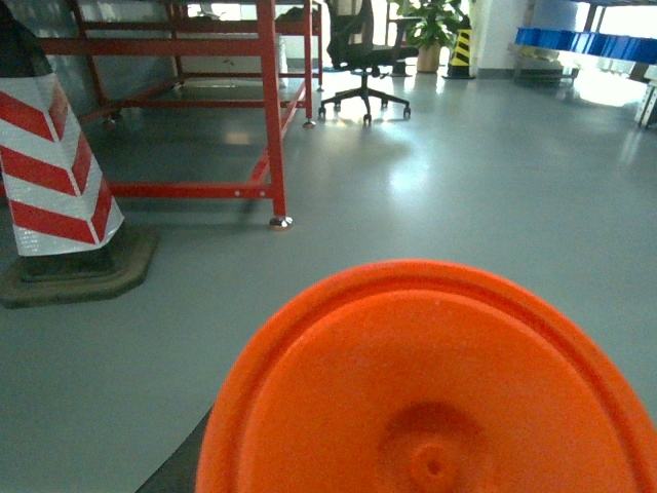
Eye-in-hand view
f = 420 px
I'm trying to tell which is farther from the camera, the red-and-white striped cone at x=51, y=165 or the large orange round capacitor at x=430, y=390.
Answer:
red-and-white striped cone
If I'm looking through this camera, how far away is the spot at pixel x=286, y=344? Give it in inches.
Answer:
3.2
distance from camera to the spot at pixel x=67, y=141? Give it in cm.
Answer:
100.8
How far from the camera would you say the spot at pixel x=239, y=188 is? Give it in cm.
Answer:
134.5
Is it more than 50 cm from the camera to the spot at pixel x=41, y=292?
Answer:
Yes.
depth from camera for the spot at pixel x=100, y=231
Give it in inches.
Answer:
43.1
